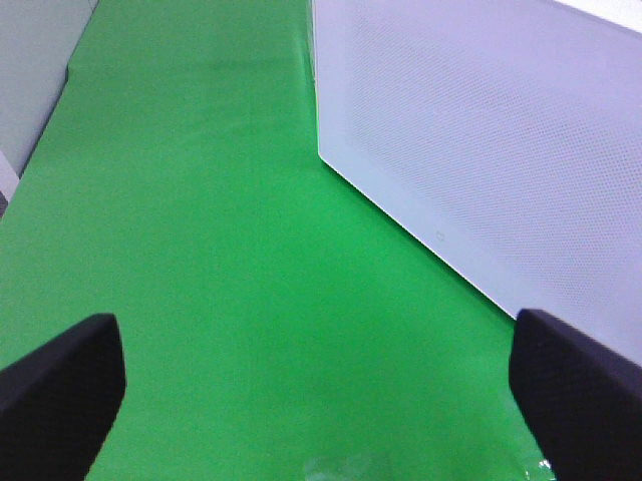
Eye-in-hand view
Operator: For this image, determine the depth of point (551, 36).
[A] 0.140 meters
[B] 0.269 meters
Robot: B
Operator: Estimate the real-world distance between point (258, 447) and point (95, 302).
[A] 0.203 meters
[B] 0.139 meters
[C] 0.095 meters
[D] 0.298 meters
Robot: A
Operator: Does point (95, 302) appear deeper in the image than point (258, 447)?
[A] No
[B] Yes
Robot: B
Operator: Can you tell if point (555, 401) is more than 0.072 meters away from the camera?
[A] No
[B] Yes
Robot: B
